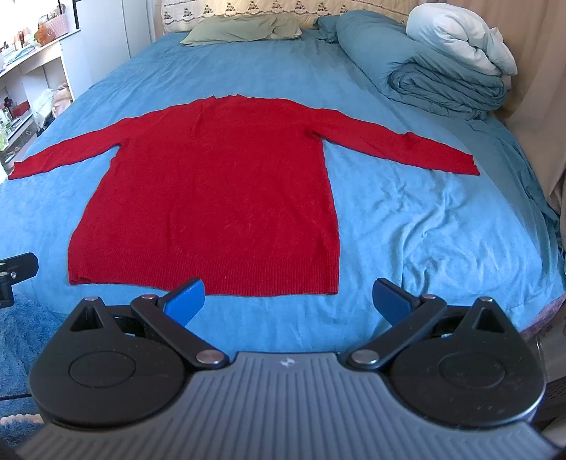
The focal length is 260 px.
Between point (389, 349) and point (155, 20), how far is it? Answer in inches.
Looks like 93 in.
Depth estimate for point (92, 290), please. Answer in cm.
About 27 cm.
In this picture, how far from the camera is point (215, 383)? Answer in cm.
It's 5 cm away.
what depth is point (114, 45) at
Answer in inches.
Somewhere near 43 in.
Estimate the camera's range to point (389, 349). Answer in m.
It's about 0.06 m away.
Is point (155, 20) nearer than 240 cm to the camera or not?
yes
